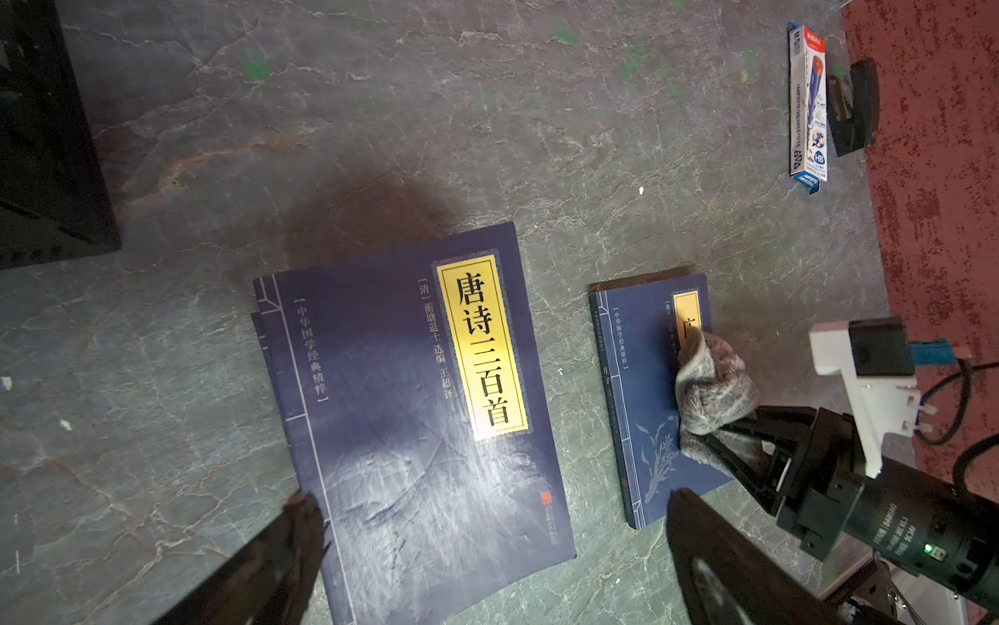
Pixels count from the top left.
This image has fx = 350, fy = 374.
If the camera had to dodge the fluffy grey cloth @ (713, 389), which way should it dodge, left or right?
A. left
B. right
A
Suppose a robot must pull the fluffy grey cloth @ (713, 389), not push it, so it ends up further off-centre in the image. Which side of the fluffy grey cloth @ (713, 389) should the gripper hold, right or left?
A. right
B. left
A
